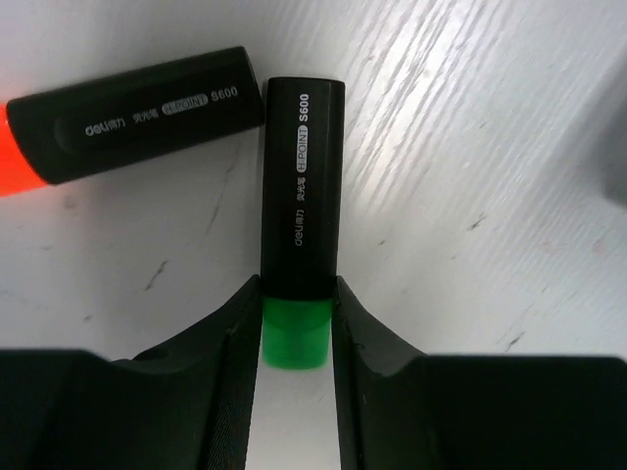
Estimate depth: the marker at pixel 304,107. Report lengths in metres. About 0.116 metres
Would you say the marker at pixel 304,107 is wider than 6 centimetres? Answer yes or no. No
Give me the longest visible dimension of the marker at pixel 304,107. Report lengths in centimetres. About 9.7 centimetres
